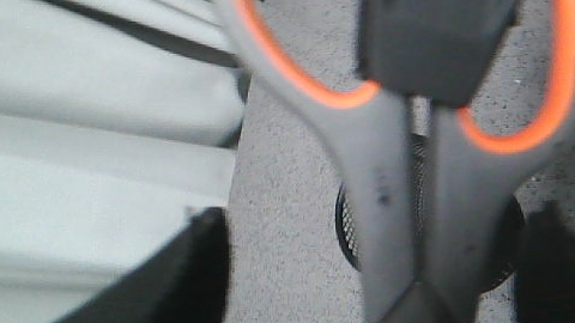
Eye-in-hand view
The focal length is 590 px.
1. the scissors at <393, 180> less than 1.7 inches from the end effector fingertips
yes
